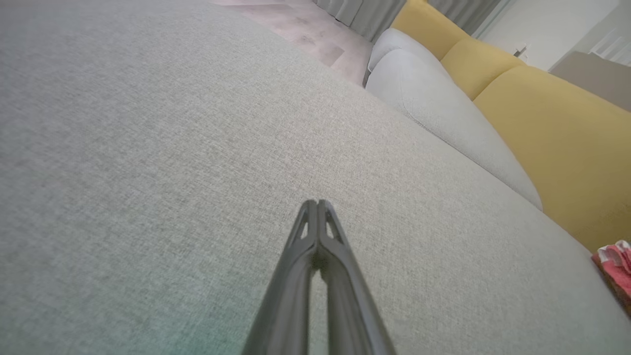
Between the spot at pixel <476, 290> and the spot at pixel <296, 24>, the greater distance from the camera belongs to the spot at pixel <296, 24>.
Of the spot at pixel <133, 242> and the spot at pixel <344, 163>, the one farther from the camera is the spot at pixel <344, 163>.
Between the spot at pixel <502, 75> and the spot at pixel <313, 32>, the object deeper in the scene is the spot at pixel <313, 32>.
